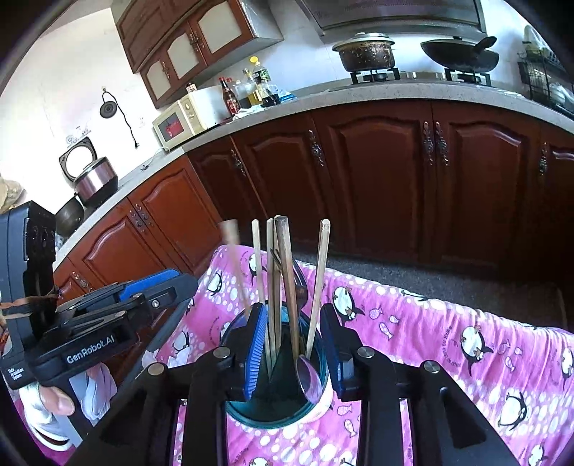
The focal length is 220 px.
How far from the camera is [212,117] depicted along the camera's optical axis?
112.8 centimetres

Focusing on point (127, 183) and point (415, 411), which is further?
point (127, 183)

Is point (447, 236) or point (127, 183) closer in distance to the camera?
point (447, 236)

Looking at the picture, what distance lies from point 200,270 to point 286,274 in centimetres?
126.4

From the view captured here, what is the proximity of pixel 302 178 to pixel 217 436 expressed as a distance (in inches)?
35.54

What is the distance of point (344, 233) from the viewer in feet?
3.19

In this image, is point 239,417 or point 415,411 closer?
point 415,411

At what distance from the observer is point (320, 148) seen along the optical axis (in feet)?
2.38

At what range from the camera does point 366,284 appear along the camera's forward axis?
299mm

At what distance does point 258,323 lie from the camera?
0.11m

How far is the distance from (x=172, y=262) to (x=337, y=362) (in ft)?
4.04

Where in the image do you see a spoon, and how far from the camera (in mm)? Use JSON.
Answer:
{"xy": [310, 376], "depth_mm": 151}

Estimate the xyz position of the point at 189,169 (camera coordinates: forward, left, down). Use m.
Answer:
(1.098, 0.566, -0.483)

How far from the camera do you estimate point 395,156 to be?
61.2 centimetres

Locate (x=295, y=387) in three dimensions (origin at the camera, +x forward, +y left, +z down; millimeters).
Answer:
(182, -6, 125)

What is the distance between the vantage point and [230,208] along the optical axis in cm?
124.2

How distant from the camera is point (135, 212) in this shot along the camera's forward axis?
0.89 metres

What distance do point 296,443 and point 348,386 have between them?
0.24 m
